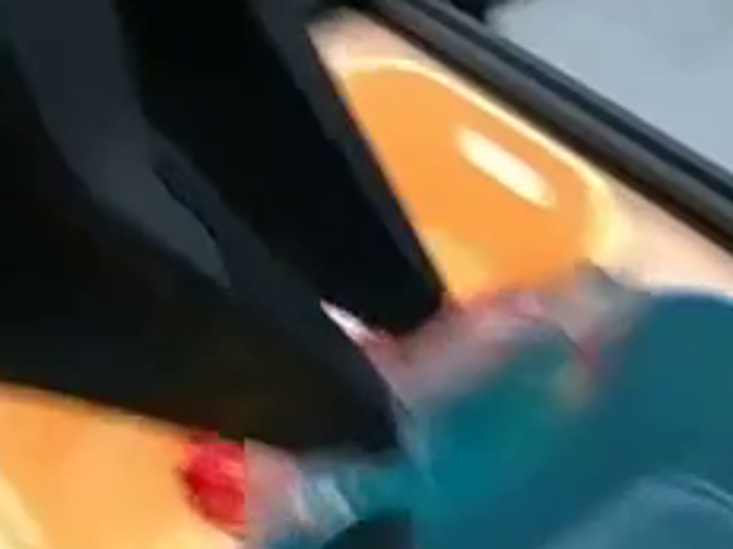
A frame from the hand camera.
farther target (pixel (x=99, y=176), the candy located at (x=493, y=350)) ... The candy located at (x=493, y=350).
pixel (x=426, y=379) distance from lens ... 27.0 centimetres.
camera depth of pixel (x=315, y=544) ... 26.3 centimetres.
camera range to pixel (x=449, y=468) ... 28.0 centimetres.
